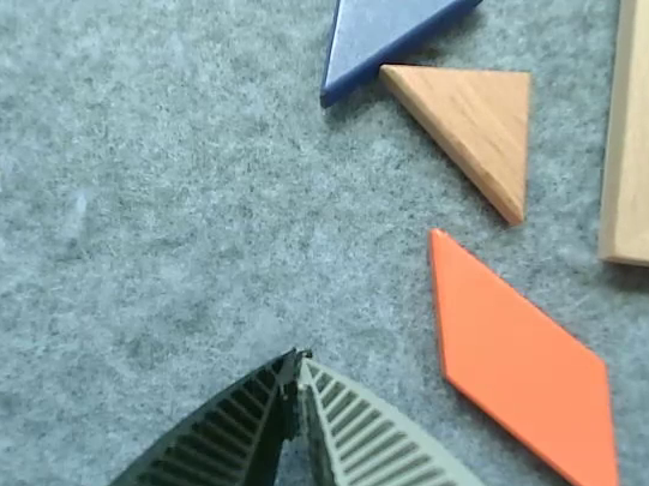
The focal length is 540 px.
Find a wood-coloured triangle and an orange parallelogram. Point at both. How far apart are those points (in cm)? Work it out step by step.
Wood-coloured triangle: at (473, 120), depth ~ 12.4 cm
Orange parallelogram: at (524, 370), depth ~ 12.0 cm
Difference across the image ~ 5.7 cm
Depth difference = 12.4 - 12.0 = 0.4 cm
Distance = sqrt(difference across the image**2 + depth difference**2) = sqrt(5.7**2 + 0.4**2) = 5.7 cm
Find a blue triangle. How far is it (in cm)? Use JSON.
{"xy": [383, 30], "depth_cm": 12.5}
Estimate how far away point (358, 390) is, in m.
0.110
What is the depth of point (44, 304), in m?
0.136
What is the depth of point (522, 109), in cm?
12.3
